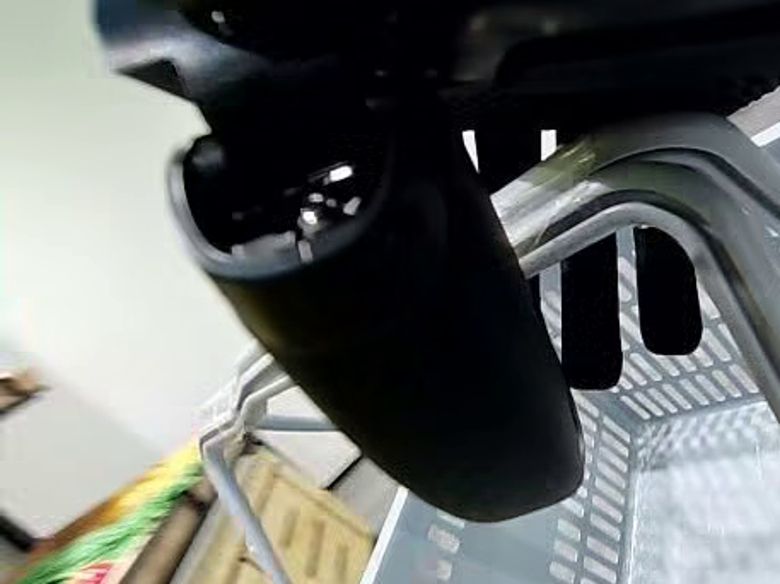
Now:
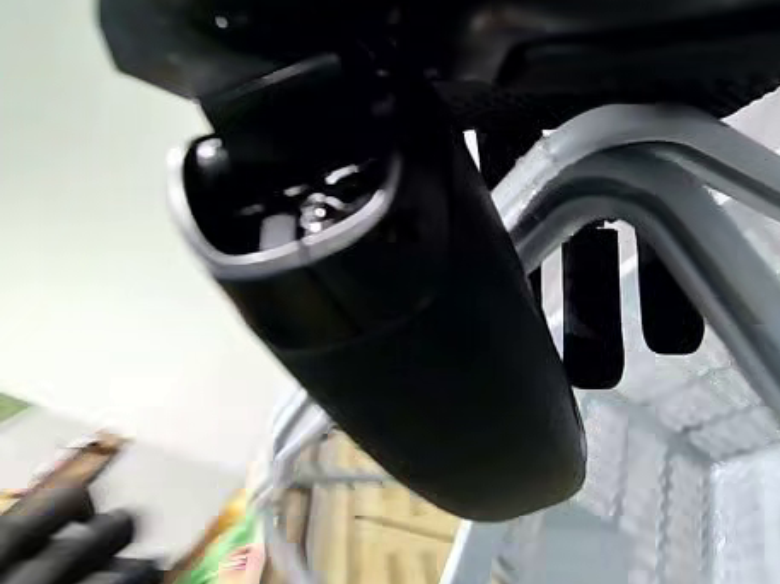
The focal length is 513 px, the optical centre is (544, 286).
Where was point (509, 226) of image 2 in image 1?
moved
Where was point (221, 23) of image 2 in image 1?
on the gripper
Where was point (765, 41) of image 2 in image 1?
on the gripper
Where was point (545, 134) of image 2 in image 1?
moved
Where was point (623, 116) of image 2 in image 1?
moved
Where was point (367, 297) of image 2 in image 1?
on the gripper
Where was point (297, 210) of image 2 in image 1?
on the gripper
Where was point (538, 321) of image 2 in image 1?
on the gripper
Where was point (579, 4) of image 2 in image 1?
on the gripper
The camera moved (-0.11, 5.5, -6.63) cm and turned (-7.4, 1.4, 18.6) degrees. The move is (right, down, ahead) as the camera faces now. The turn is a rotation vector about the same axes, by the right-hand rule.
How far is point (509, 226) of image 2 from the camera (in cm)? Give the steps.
Match in image 1: it moved, so can't triangulate
Depth by eye ≈ 8.1 cm
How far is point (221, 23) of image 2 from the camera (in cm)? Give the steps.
Match in image 1: it moves with the camera, so can't triangulate
Depth by eye ≈ 5.0 cm
